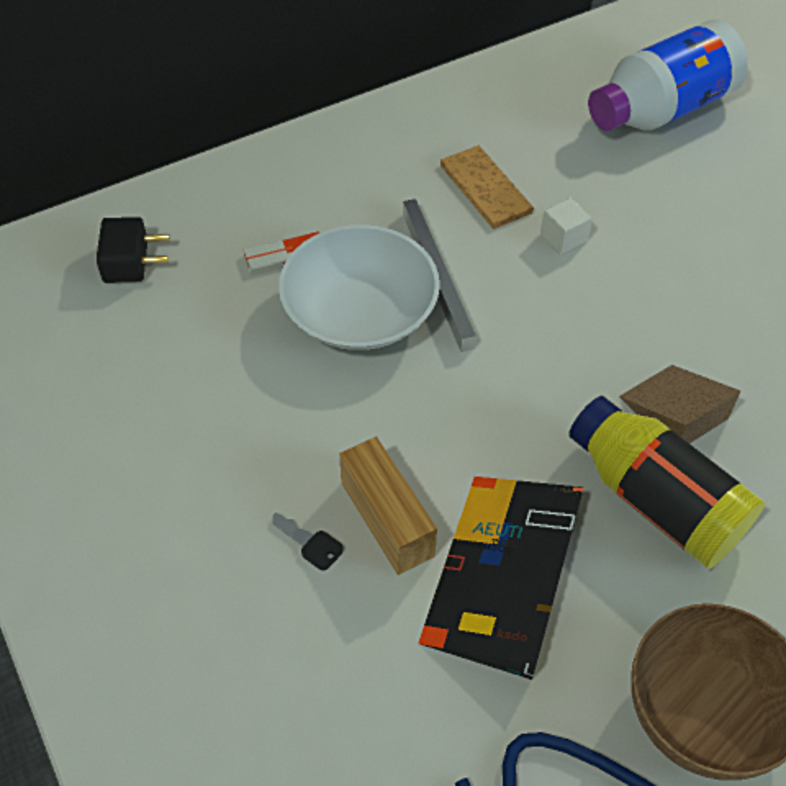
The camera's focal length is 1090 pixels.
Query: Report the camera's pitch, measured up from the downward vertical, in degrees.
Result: 36
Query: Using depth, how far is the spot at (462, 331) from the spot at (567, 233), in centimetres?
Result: 10.4
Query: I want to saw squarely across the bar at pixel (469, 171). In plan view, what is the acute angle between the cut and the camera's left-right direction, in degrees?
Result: 29
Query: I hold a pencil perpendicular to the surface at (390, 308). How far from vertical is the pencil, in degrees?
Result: 1
